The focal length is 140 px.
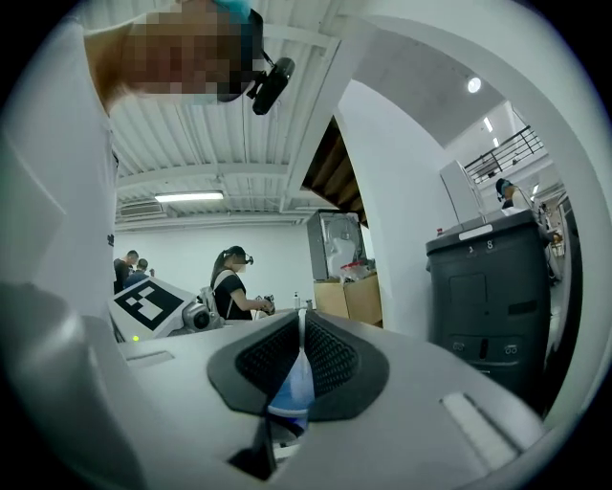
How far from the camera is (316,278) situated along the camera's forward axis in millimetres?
1698

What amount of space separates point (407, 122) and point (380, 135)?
0.998m

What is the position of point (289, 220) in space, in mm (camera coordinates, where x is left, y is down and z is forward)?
(385, -514, 3131)

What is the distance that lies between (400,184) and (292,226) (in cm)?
265.5

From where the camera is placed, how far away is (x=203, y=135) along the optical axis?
3.956ft

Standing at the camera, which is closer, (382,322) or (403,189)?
(382,322)

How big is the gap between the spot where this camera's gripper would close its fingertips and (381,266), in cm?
71.9

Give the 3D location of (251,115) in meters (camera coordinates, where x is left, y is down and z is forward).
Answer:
(0.561, -1.295, 1.120)

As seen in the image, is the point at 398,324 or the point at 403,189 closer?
the point at 398,324

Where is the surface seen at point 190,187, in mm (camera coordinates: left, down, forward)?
(1949, -957, 1961)

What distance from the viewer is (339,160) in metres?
1.665

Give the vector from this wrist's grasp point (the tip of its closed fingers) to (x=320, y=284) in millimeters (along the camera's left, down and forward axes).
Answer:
(-107, 240, 910)

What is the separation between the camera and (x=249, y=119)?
1156 millimetres

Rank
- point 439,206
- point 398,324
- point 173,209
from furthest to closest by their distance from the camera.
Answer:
point 173,209
point 439,206
point 398,324

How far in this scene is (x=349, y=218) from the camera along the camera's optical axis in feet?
5.434

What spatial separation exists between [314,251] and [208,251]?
241.9 cm

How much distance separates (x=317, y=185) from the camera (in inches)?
85.08

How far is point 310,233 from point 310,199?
1068mm

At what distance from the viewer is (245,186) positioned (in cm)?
223.1

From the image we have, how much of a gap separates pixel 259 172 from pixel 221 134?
68.6 centimetres

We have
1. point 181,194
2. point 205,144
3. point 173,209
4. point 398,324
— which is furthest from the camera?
point 173,209

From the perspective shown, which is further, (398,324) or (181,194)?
(181,194)

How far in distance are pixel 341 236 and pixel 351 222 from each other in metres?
0.239

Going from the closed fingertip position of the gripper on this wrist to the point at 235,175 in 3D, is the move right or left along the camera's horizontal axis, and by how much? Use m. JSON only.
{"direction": "left", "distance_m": 0.989}

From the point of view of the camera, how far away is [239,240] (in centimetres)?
297.3

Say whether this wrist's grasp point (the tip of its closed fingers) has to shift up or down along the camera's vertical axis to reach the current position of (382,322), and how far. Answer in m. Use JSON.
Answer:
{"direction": "down", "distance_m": 0.380}

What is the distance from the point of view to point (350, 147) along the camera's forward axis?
2.877 feet
